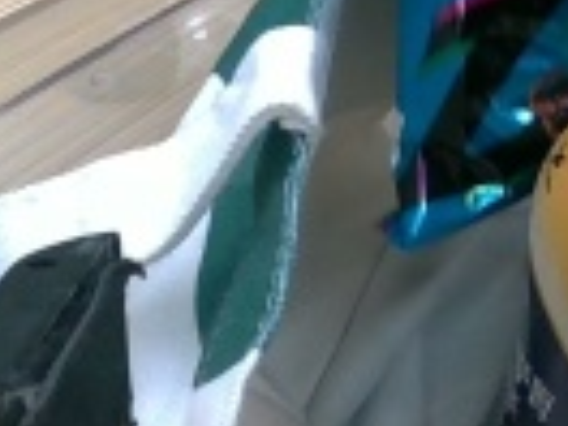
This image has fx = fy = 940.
- How far back from the lens is the spot at (350, 363)? Report lengths in inches. Roughly is fine. Number only.
= 11
- Give the depth of the spot at (126, 182) relative to the camera. Report lengths in inches. Roughly is fine. Number only.
= 7
- For this image, determine the depth of the spot at (453, 23). Report lengths in inches. Roughly is fine. Number only.
= 7
- For this image, determine the depth of the spot at (58, 96). Report lengths in inches. Roughly is fine. Number only.
= 10
